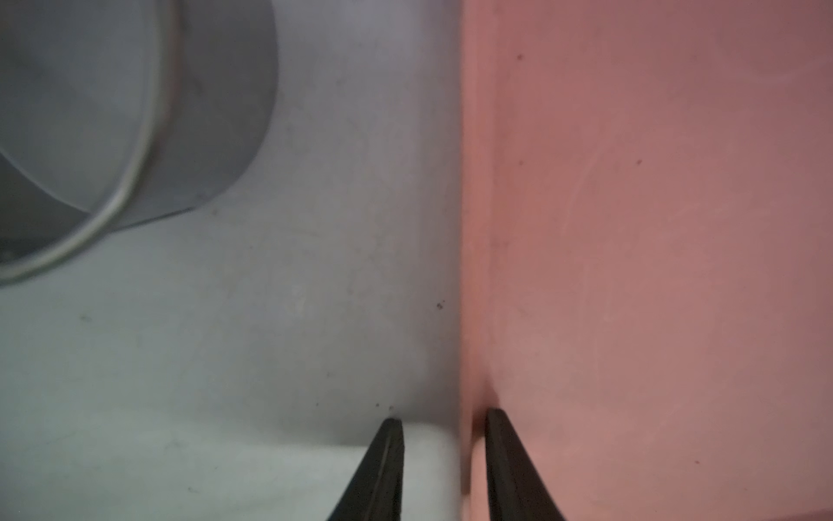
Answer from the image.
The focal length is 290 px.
To reach the pink board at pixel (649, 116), the hand has to go right.
Measured in the wrist cam image, the pink board's vertical distance from the end effector's aim line is 3.3 inches up.
Only counting the approach direction, the pink board is forward of the fingertip plane by 0.6 inches.
